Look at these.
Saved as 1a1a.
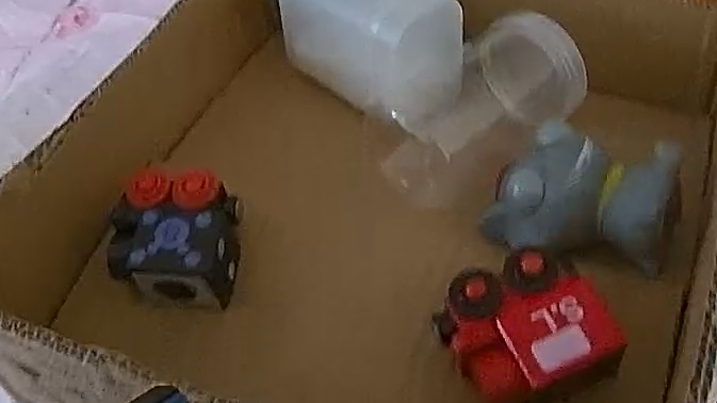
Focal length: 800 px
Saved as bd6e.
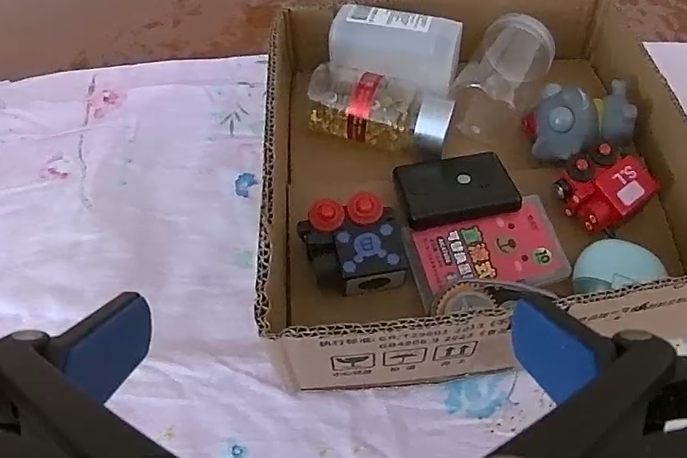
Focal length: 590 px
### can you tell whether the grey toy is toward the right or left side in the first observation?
Right.

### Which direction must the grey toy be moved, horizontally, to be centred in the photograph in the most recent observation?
Left.

